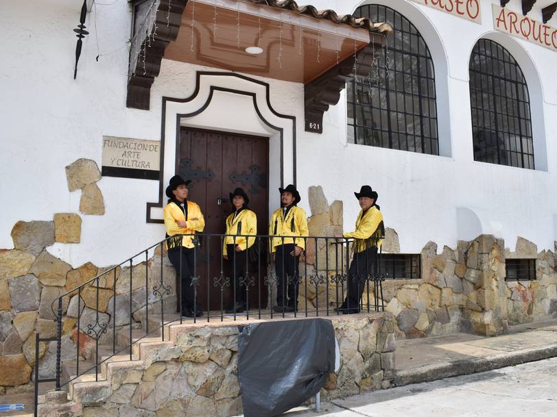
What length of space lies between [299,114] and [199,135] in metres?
1.45

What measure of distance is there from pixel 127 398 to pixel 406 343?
4.57 m

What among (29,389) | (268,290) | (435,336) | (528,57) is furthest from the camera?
(528,57)

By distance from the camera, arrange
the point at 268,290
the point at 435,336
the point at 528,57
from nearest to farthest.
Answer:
the point at 268,290, the point at 435,336, the point at 528,57

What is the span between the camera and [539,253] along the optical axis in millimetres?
9794

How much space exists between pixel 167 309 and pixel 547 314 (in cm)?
746

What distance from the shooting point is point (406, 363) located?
6.37 meters

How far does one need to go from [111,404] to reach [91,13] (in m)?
4.31

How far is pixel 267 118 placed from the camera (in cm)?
700

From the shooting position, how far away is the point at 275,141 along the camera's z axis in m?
7.13

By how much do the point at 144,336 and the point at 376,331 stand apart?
2532 millimetres

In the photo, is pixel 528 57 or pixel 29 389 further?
pixel 528 57

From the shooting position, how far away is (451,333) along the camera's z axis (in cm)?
846

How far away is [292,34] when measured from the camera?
5.86m

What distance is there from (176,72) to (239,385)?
3.81 m

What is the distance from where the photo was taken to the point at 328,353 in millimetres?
5246

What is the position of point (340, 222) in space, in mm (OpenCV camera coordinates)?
(894, 197, 7447)

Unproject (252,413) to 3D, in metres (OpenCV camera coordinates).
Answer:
(-0.23, 1.87, 4.74)

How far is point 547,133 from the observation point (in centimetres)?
1042

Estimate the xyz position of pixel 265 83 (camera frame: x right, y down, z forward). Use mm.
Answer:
(-171, -1703, 7037)

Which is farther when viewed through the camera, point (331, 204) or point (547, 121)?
point (547, 121)

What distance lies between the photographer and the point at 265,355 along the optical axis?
16.5ft

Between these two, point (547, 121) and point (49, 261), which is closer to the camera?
point (49, 261)
